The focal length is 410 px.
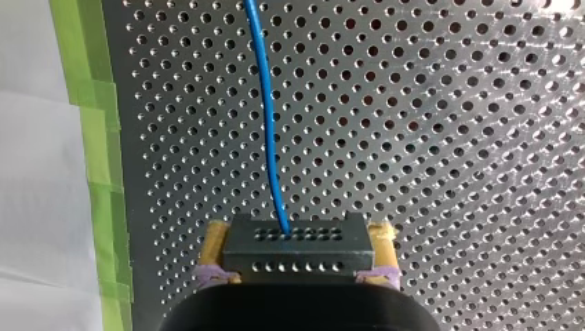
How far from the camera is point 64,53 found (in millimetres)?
383

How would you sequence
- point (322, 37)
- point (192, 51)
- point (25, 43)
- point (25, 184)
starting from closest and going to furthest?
point (322, 37), point (192, 51), point (25, 43), point (25, 184)

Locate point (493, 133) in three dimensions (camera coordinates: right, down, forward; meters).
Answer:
(0.166, -0.037, 0.347)

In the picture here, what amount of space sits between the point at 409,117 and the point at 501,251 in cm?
15.7

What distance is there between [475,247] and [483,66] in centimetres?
16.7

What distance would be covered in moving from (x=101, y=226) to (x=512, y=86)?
16.68 inches

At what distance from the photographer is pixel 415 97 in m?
0.346

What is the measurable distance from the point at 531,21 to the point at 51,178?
472 millimetres

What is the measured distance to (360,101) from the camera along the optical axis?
35.5cm

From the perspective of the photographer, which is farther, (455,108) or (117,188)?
(117,188)

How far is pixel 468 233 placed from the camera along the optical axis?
38.8 cm

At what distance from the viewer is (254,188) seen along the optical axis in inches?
15.95

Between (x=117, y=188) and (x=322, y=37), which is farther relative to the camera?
(x=117, y=188)

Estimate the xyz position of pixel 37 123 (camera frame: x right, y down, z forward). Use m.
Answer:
(-0.258, -0.054, 0.421)

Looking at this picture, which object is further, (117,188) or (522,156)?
(117,188)

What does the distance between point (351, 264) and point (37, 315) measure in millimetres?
571

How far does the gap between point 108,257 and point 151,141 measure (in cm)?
16.0

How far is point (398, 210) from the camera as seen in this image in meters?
0.392

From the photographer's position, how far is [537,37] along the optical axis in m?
0.314

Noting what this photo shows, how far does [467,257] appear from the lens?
0.397 metres

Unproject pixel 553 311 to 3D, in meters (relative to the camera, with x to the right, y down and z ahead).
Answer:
(0.251, 0.130, 0.403)

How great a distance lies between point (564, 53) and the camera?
0.315 meters

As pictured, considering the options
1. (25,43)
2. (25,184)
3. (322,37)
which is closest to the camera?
(322,37)
